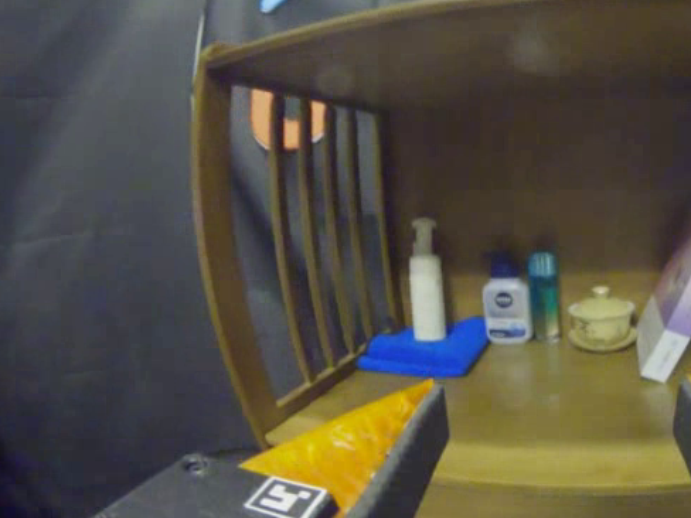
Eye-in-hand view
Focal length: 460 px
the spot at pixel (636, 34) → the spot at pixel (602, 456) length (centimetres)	38.5
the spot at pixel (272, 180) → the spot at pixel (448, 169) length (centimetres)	26.0
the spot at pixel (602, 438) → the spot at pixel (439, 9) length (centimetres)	39.6
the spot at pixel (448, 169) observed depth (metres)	0.600
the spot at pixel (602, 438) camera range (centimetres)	31.4
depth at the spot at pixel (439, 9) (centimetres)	24.4
